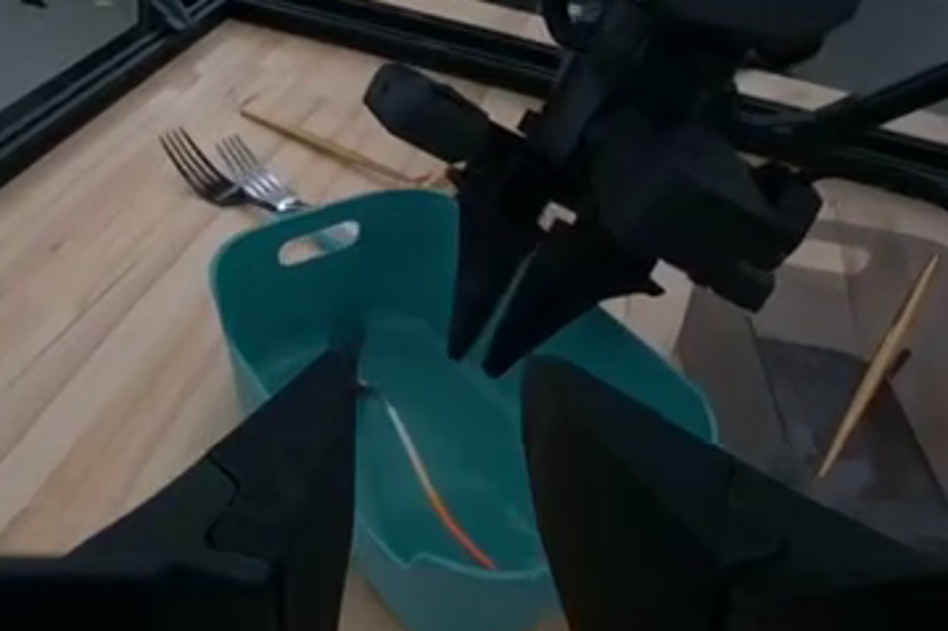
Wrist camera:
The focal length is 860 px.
<question>The wooden stick located at (891,344) — how far ahead of the fingertips along the approach axis?</question>
<answer>0.28 metres</answer>
<question>Report fingertip-to-teal tray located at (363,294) range.</question>
<answer>0.35 metres</answer>
<question>Exercise: find the lateral displacement from the fingertips to the wooden stick located at (891,344).</question>
<answer>right: 0.25 metres</answer>
